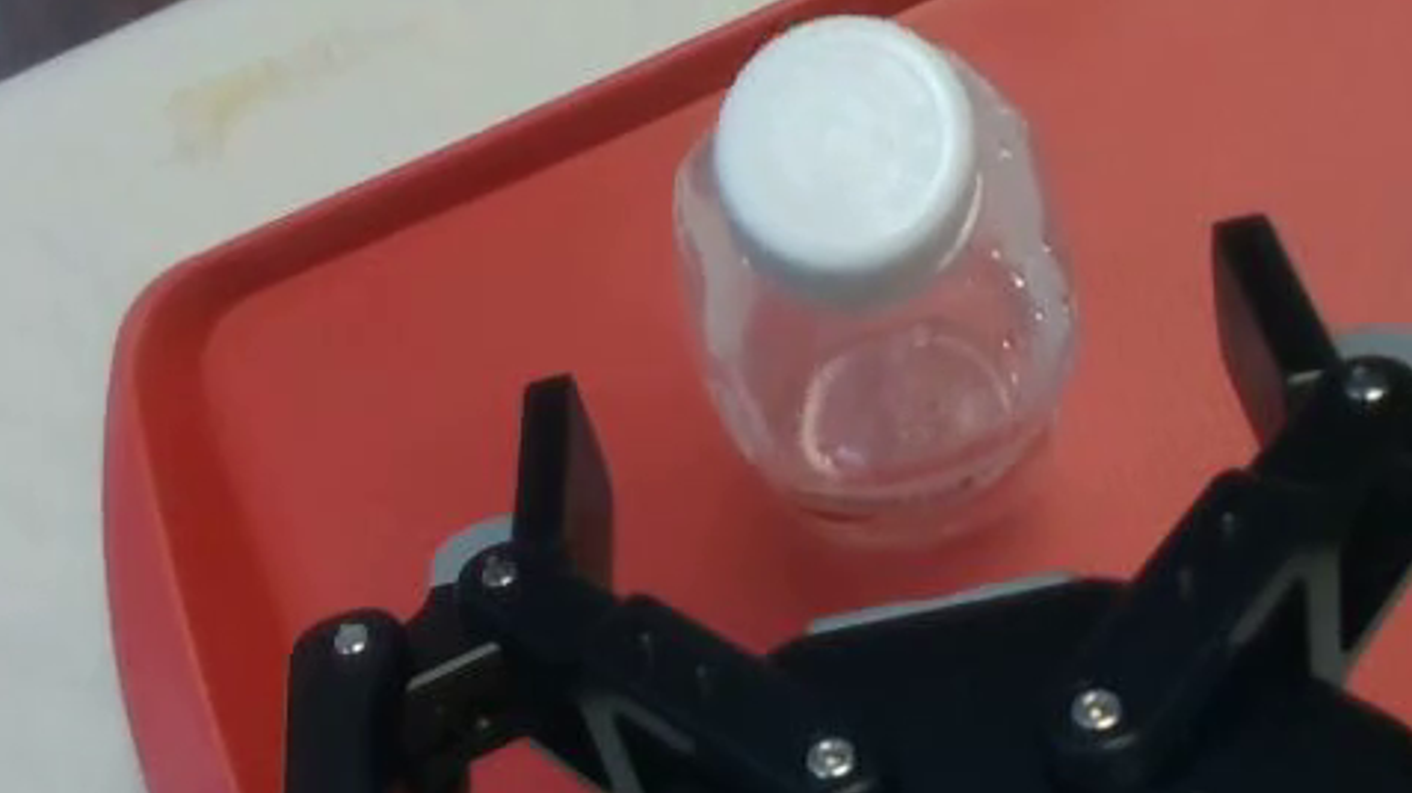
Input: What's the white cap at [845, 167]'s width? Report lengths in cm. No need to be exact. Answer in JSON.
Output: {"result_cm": 3}
